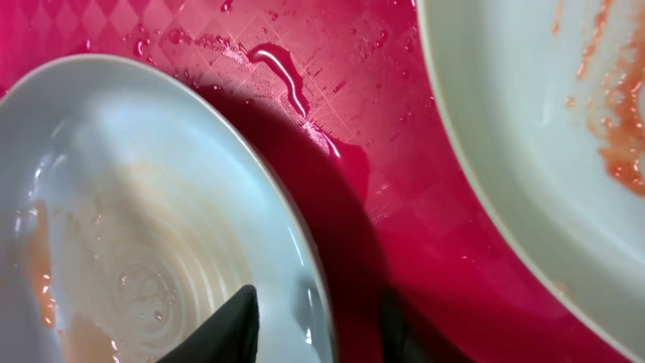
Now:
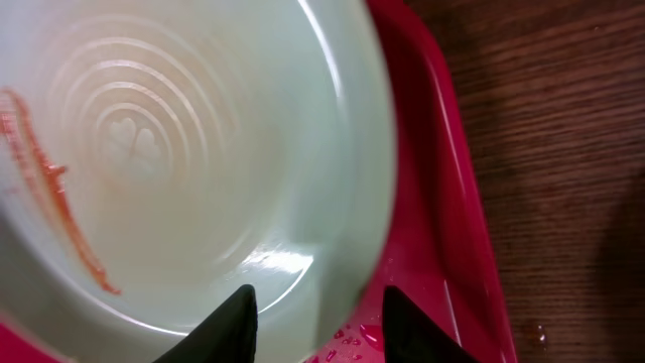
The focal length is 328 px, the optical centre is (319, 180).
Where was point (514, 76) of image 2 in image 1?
out of view
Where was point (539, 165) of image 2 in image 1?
out of view
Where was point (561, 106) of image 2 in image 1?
out of view
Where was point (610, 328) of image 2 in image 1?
out of view
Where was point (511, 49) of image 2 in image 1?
out of view
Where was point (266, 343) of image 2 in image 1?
out of view
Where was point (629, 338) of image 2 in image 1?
out of view
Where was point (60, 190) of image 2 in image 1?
out of view
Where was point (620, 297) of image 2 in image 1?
out of view
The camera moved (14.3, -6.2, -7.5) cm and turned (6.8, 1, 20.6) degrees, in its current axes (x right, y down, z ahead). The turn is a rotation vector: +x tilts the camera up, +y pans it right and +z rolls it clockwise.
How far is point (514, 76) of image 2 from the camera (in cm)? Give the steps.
Match in image 1: out of view, so can't triangulate
Estimated depth ≈ 9.6 cm
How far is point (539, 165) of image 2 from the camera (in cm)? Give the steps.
Match in image 1: out of view, so can't triangulate
Estimated depth ≈ 9.7 cm
